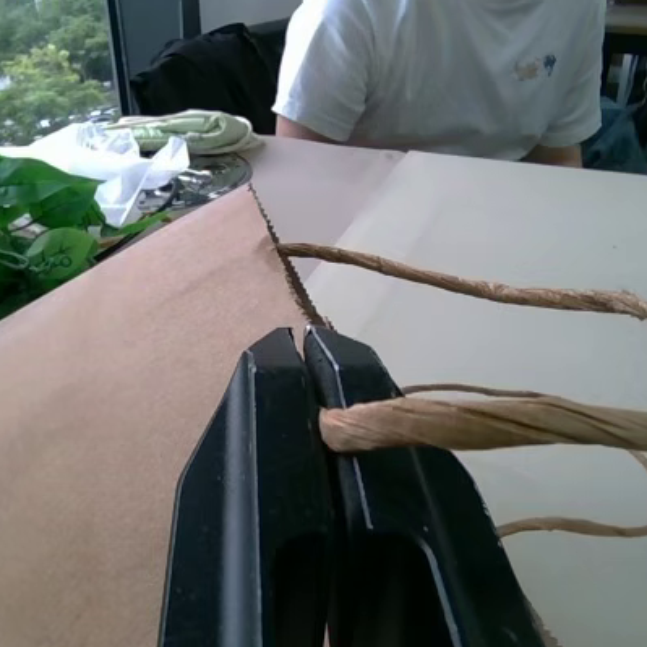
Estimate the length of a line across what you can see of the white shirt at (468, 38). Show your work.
Physical size ≈ 44.9 cm
Opposite edges: (291, 21), (602, 51)
Apparent size = sqrt((602 - 291)^2 + (51 - 21)^2) = 312 px
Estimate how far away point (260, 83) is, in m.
0.91
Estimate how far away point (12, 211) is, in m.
0.42
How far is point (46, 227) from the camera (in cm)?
44.6
